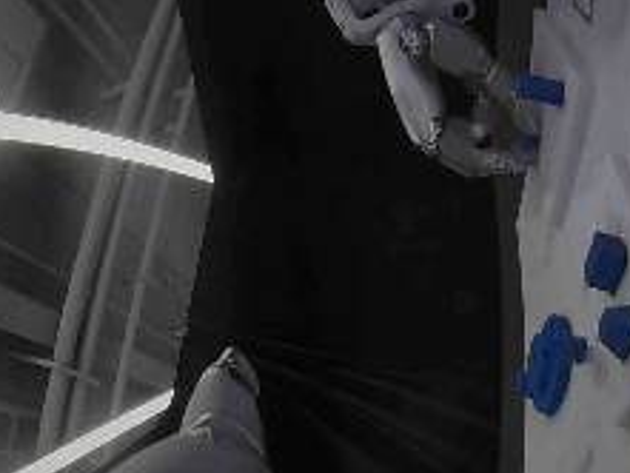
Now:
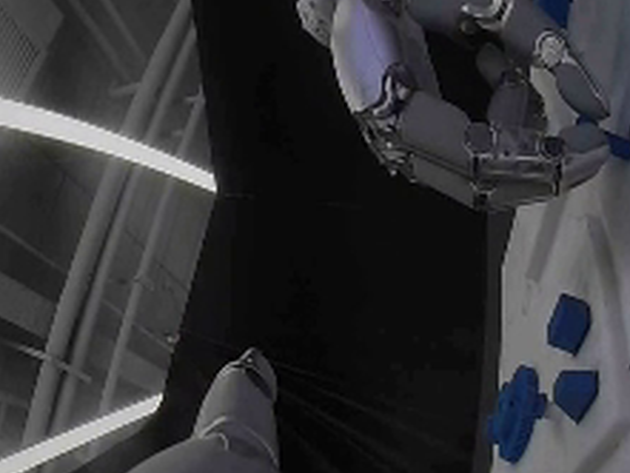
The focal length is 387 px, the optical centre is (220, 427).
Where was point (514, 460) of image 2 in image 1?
[552, 412]
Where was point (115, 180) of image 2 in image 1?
[111, 181]
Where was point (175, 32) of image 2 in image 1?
[160, 27]
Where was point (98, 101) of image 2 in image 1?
[88, 104]
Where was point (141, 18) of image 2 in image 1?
[124, 17]
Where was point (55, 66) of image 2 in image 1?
[43, 75]
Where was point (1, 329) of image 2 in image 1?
[7, 342]
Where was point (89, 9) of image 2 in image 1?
[72, 14]
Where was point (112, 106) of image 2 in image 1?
[103, 108]
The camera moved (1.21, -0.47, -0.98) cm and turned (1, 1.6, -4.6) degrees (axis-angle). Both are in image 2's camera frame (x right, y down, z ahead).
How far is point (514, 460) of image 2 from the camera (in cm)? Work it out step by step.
In image 1: (552, 412)
Lens distortion: too large to triangulate
Depth by eye ≈ 19.2 cm
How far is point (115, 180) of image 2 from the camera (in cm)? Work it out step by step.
In image 1: (111, 181)
Lens distortion: too large to triangulate
Depth by eye ≈ 216.2 cm
